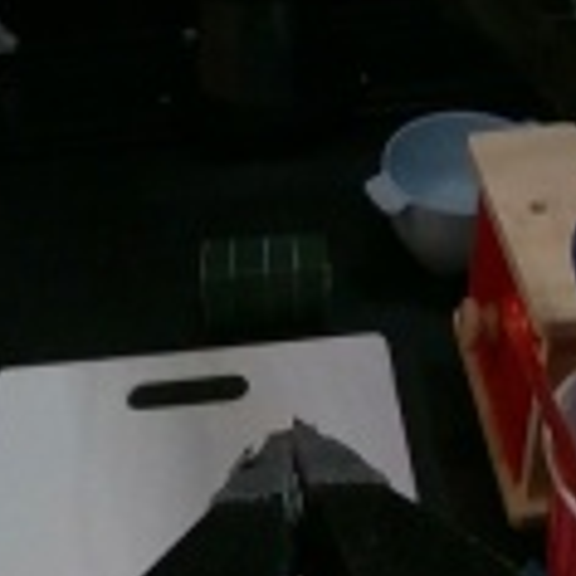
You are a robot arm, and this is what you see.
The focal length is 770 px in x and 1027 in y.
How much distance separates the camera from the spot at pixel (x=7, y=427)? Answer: 50.7 cm
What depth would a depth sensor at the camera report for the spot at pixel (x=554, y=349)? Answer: 38.0 cm
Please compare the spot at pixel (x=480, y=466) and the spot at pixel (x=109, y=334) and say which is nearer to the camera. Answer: the spot at pixel (x=480, y=466)
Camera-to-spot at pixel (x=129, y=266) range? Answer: 63.7 cm
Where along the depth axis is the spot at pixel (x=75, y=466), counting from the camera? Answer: 48.0 cm
